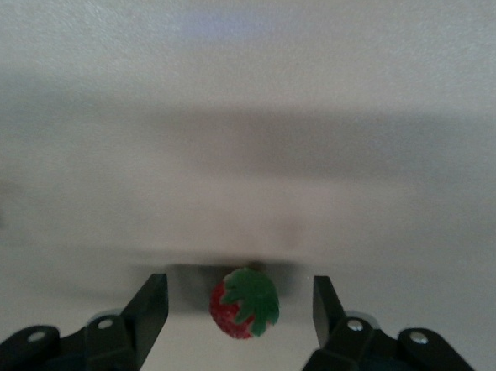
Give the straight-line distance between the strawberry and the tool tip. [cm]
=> 2.0
